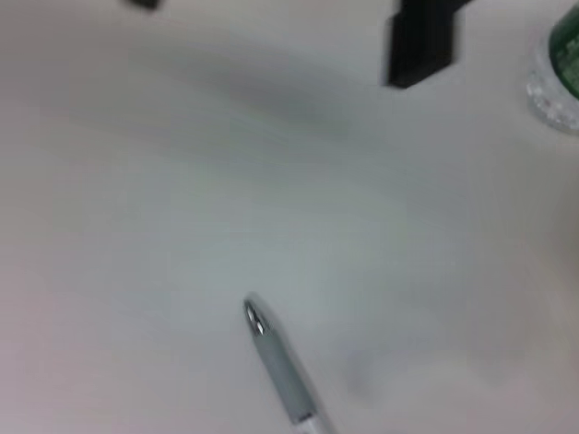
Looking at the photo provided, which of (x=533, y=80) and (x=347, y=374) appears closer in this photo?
(x=347, y=374)

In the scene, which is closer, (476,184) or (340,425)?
(340,425)

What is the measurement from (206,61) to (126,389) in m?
0.157

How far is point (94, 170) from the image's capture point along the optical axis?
253mm

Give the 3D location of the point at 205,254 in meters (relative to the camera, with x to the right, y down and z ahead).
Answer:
(-0.038, 0.017, 0.251)

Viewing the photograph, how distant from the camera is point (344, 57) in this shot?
0.291 metres

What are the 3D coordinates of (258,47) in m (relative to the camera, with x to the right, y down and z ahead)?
(-0.016, -0.086, 0.285)

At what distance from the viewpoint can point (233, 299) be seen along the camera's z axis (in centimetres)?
24.7

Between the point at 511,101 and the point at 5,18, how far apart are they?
0.842 feet

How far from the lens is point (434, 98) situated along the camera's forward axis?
293mm

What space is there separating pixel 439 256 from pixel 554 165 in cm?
8.4

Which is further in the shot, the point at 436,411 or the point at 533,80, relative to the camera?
the point at 533,80

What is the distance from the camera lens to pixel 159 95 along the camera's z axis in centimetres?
26.9

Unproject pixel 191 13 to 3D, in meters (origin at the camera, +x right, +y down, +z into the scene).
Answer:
(-0.049, -0.103, 0.285)

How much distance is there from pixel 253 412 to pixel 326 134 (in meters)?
0.134

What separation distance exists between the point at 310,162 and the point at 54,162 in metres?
0.116

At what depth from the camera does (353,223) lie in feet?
0.874

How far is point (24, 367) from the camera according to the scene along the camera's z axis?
0.226 metres

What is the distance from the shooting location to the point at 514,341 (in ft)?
0.864

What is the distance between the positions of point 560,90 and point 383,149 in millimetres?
91

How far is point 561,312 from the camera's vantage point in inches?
10.67
